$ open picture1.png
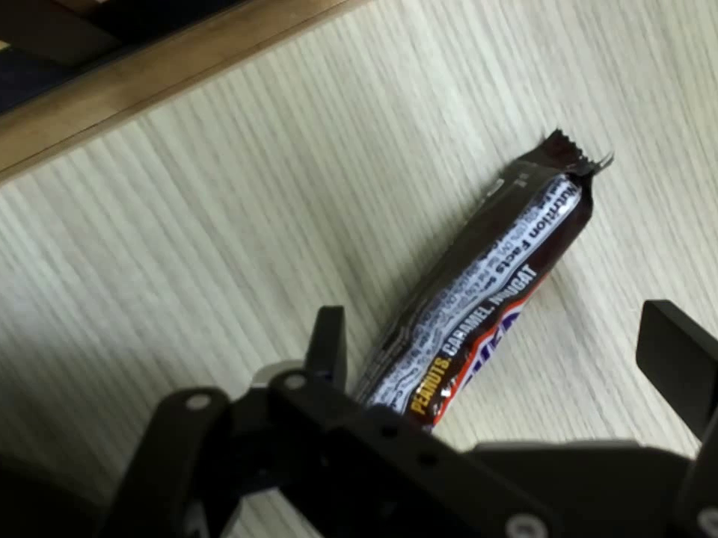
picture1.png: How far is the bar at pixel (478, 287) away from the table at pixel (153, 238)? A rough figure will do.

About 10 cm.

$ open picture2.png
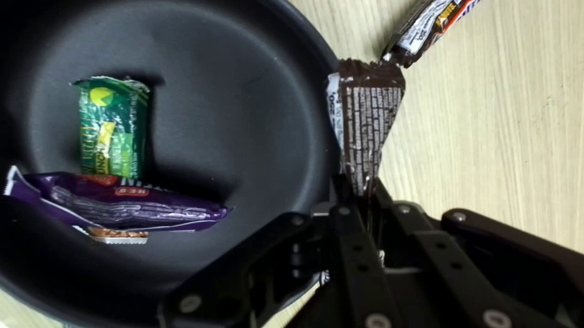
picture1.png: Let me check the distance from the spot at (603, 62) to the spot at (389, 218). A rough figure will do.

9 cm

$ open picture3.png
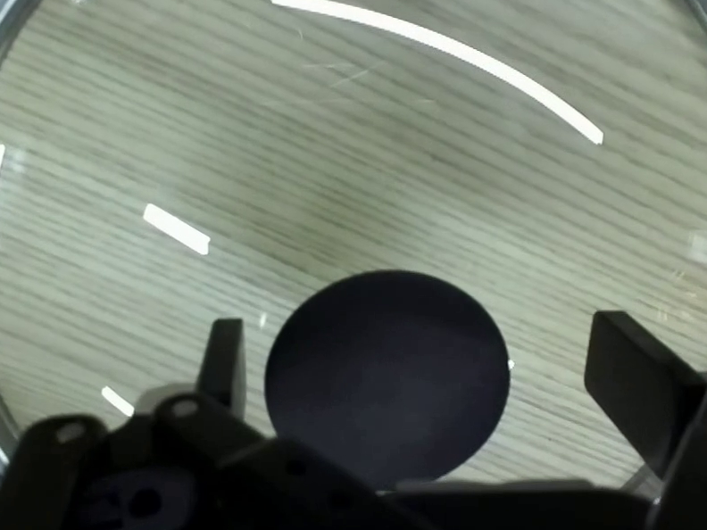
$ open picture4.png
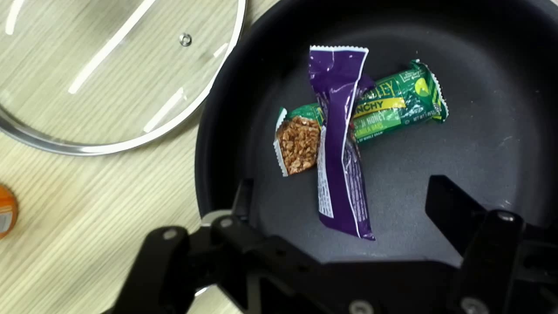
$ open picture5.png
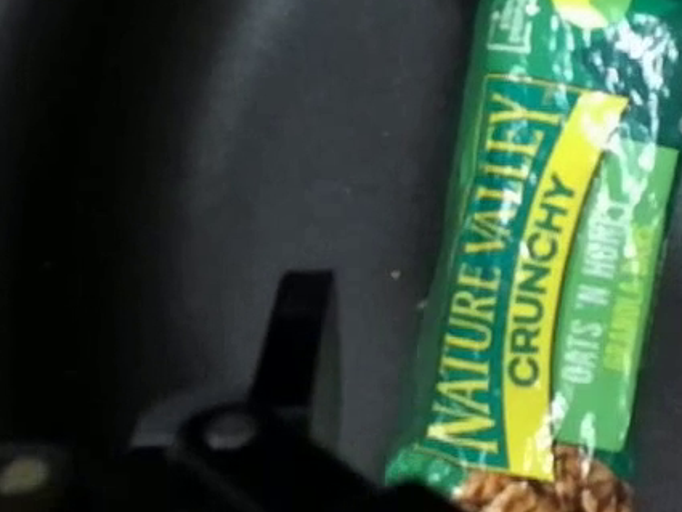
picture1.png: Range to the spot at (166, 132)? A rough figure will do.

17 cm.

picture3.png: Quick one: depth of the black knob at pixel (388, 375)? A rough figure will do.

The camera is 15 cm from the black knob at pixel (388, 375).

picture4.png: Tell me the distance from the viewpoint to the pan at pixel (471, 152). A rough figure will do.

Somewhere near 26 cm.

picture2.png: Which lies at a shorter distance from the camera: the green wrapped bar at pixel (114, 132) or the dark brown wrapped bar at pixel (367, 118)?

The dark brown wrapped bar is closest.

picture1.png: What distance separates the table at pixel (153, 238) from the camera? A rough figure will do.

Roughly 18 cm.

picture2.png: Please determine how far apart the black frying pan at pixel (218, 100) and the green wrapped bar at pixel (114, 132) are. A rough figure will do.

It's about 8 cm.

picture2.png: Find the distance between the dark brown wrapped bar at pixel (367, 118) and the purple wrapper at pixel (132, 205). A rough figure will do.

Just about 18 cm.

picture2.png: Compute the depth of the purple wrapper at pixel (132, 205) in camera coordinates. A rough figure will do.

24 cm, roughly.

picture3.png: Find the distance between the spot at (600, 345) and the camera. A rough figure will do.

Its depth is about 16 cm.

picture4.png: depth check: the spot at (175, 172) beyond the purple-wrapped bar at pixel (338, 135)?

Yep

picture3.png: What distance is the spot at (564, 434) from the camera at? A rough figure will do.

About 24 cm.

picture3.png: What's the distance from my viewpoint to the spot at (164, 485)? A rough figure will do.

It's 10 cm away.

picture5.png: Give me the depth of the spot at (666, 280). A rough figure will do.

22 cm from the camera.

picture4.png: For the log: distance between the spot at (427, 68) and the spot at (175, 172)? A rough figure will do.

Approximately 22 cm.

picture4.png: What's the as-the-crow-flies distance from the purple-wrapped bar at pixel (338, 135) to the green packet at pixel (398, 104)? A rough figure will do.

It's about 6 cm.

